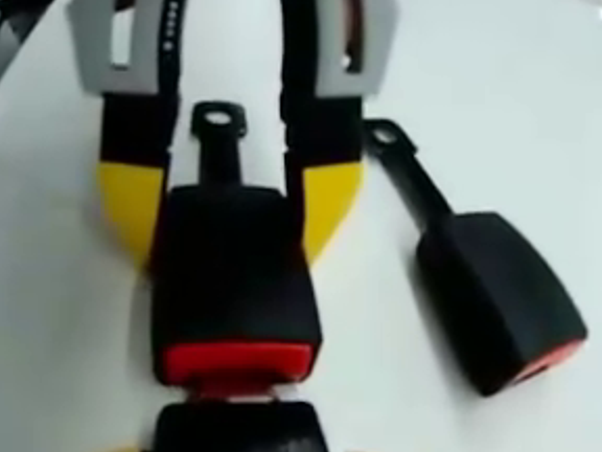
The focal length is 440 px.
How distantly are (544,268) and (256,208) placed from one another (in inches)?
4.76

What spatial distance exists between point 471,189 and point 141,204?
0.18 metres

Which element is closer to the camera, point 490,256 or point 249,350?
point 249,350

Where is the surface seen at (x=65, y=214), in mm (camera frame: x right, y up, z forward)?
(-98, 6, 168)

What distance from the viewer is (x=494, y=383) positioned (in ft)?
0.47

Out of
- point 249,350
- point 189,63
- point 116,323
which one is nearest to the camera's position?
point 249,350

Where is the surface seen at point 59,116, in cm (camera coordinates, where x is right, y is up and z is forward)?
(-12.7, 6.2, 20.7)

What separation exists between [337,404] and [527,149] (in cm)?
23.2

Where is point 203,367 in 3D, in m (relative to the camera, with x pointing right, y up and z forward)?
(-0.028, -0.041, 0.121)

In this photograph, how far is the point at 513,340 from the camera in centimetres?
13.9

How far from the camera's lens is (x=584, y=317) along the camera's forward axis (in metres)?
0.19

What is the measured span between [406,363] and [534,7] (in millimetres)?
743

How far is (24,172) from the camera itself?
0.18 metres

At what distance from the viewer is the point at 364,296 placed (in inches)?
6.82

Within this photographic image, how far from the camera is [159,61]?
0.12 meters

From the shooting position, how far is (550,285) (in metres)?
0.16

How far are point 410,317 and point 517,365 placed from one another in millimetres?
49

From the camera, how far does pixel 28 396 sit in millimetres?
118

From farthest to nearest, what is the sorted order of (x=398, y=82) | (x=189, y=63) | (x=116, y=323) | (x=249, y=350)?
(x=398, y=82)
(x=189, y=63)
(x=116, y=323)
(x=249, y=350)

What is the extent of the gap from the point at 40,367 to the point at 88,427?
0.03 metres

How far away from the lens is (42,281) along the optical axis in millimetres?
146

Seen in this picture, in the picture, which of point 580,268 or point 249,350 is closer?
point 249,350
